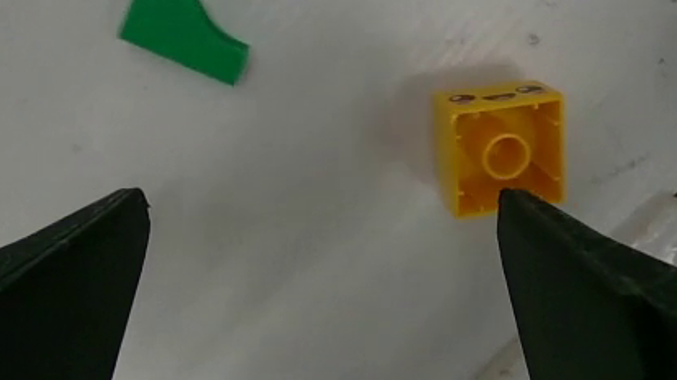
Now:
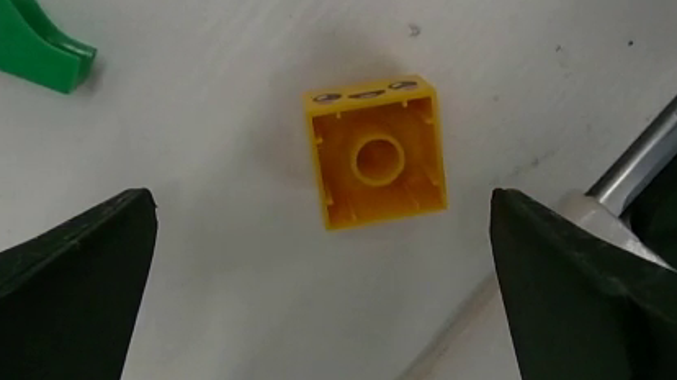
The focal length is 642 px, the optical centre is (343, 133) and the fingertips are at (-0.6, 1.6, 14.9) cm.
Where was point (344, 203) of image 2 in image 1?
[473, 194]
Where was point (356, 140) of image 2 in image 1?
[490, 138]
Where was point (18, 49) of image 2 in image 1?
[191, 43]
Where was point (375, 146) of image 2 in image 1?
[505, 144]
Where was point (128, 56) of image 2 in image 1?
[276, 52]
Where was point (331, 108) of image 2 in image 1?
[469, 108]
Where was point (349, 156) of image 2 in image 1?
[481, 152]
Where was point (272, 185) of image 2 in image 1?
[397, 175]
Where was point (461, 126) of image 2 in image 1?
[571, 129]
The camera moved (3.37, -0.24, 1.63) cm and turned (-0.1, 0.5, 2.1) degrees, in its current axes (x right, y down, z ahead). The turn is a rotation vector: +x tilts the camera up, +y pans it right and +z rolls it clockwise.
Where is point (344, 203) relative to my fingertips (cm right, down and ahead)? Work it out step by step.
In image 1: (473, 194)
Lens distortion: small
With the camera's turn undone = (473, 194) rotated by (0.1, -0.5, -2.1) degrees = (469, 188)
Disparity in x = 469 - 344 = 125 px
Pixels from centre = 469 - 343 = 126 px
Depth = (focal length * move right - pixels from centre * move ahead) / disparity = (642 * 3.37 - 126 * 1.63) / 125 = (2163.54 - 205.38) / 125 = 1958.16 / 125 = 15.7 cm
Right of the camera = (x - centre x) * depth / focal length = (344 - 343) * 15.7 / 642 = 0.0 cm
Down from the camera = (y - centre y) * depth / focal length = (203 - 133) * 15.7 / 642 = 1.7 cm
Offset = (right, down, depth) - fingertips = (0.0, 1.7, 15.7) - (-0.6, 1.6, 14.9) = (0.6, 0.1, 0.8) cm
Would the fingertips close on that exact spot? yes
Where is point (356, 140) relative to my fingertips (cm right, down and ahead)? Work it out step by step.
In image 1: (490, 138)
Lens distortion: small
With the camera's turn undone = (490, 138) rotated by (0.1, -0.5, -2.1) degrees = (484, 132)
Disparity in x = 484 - 356 = 128 px
Pixels from centre = 484 - 343 = 141 px
Depth = (focal length * move right - pixels from centre * move ahead) / disparity = (642 * 3.37 - 141 * 1.63) / 128 = (2163.54 - 229.83) / 128 = 1933.71 / 128 = 15.1 cm
Right of the camera = (x - centre x) * depth / focal length = (356 - 343) * 15.1 / 642 = 0.3 cm
Down from the camera = (y - centre y) * depth / focal length = (140 - 133) * 15.1 / 642 = 0.2 cm
Offset = (right, down, depth) - fingertips = (0.3, 0.2, 15.1) - (-0.6, 1.6, 14.9) = (0.9, -1.4, 0.2) cm
Would the fingertips close on that exact spot? maybe
